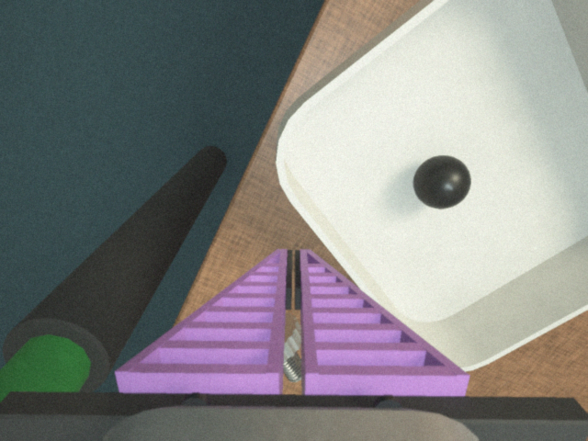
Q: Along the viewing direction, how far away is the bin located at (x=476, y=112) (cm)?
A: 26.5
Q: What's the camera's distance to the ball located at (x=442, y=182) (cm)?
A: 24.4
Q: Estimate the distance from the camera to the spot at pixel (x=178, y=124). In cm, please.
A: 102.1
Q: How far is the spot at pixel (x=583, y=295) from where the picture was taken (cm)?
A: 27.1
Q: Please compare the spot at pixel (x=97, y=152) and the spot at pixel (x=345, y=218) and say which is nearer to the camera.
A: spot at pixel (x=345, y=218)
